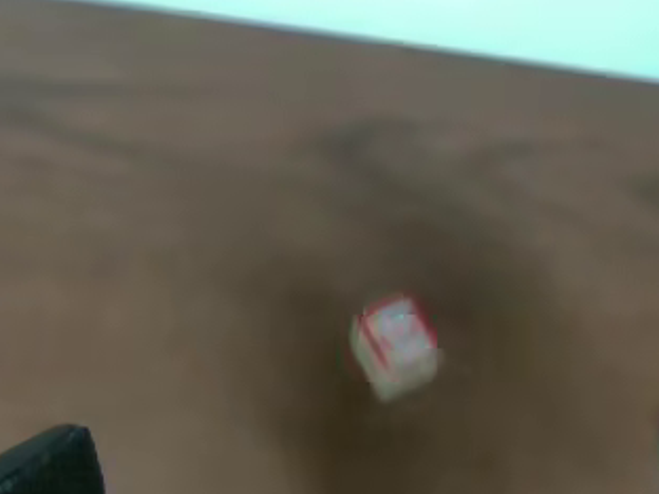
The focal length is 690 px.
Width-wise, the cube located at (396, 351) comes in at 1.5in.
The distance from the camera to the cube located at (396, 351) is 12.8in.
